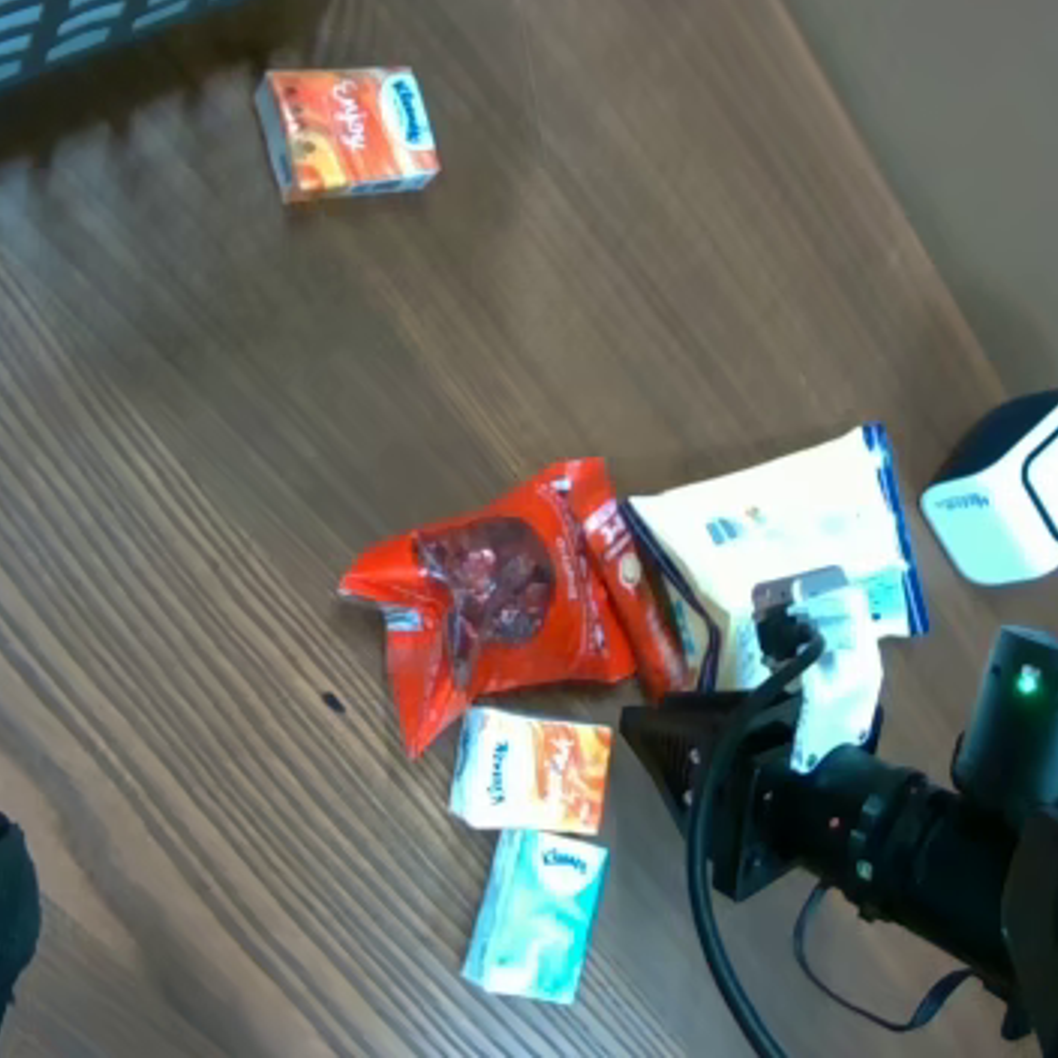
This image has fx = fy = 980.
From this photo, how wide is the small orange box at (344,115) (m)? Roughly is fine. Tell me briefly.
Probably around 0.07m.
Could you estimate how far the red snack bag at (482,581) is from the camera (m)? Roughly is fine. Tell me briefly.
Looks like 0.43m.
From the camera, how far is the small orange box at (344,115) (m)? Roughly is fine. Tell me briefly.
Somewhere near 0.44m.
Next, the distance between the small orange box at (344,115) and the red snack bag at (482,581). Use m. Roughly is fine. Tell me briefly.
That's roughly 0.22m.
